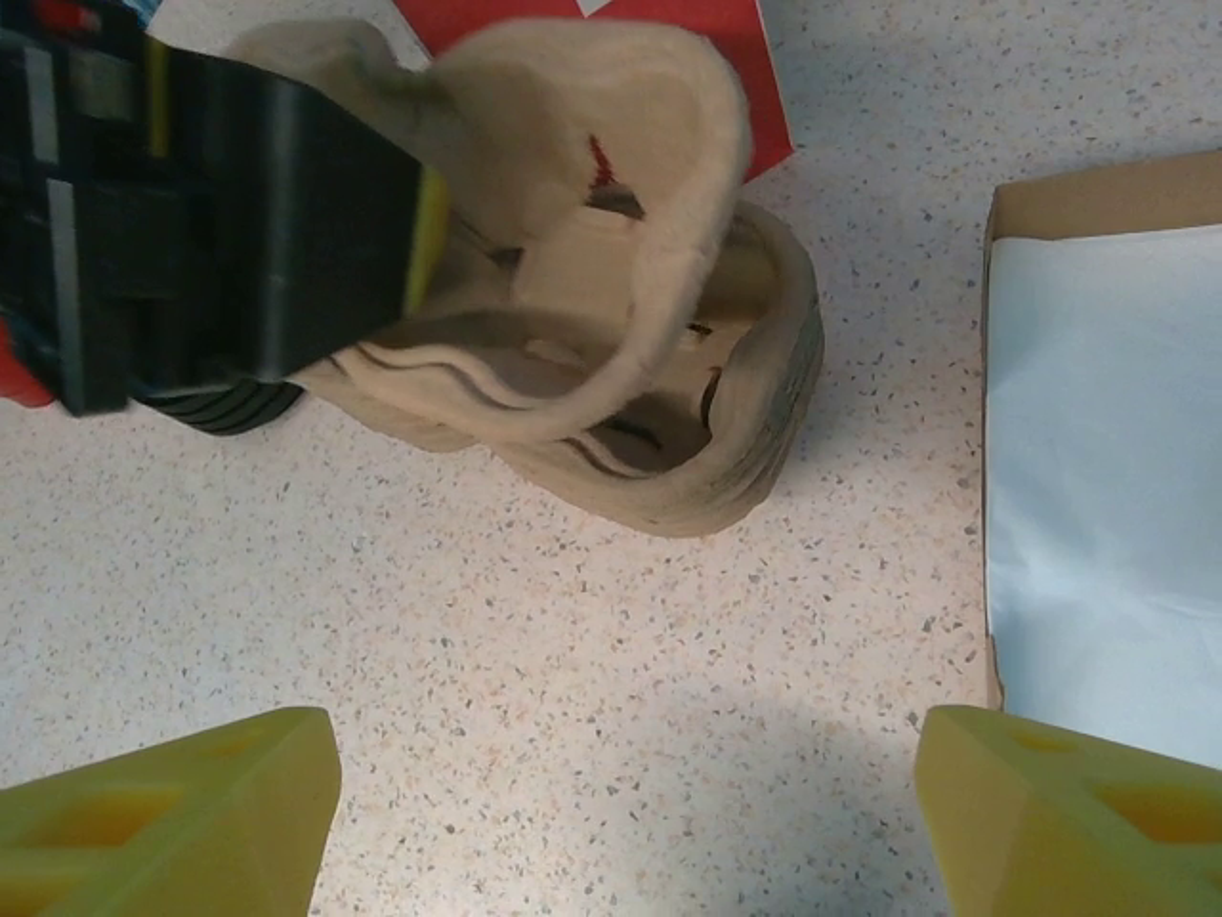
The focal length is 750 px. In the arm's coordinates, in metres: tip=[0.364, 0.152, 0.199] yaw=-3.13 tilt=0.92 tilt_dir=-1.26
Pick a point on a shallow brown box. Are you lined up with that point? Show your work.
Shallow brown box: at (1152, 195)
Spot straight below the gripper: (819, 767)
Error right in the image ≈ 0.127 m
Error up in the image ≈ 0.166 m
Image right, in the arm's axes = (cos(yaw), sin(yaw)) = (cos(-3.13), sin(-3.13)) = (-1.000, -0.012)
Image up, in the arm's axes = (-sin(yaw), cos(yaw)) = (0.012, -1.000)
Move = error right × image right + error up × image up = 0.127 × (-1.000, -0.012) + 0.166 × (0.012, -1.000) = (-0.125, -0.168) m
Target = tip + move = (0.364, 0.152) + (-0.125, -0.168) = (0.239, -0.016) m
Length of the move = √((-0.125)² + (-0.168)²) = 0.209 m
Lined up (within 0.02 m)? 0.209 ≥ 0.02, so no
